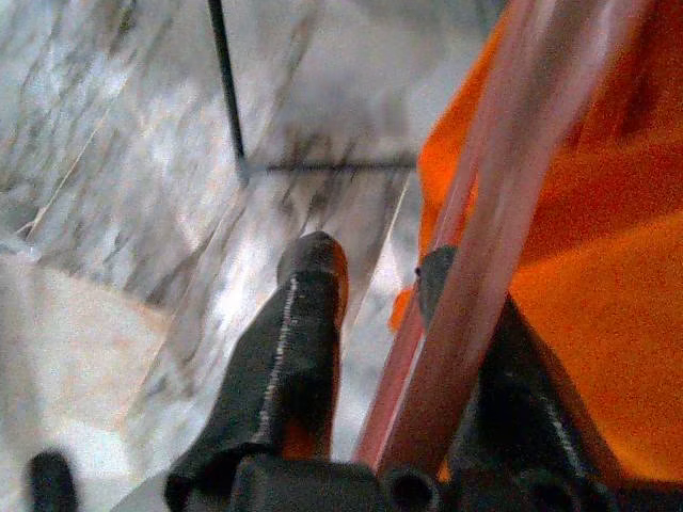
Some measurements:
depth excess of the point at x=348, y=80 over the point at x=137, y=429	0.176 m
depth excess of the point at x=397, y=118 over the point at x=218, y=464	0.783 m
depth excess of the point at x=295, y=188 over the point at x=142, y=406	0.106 m
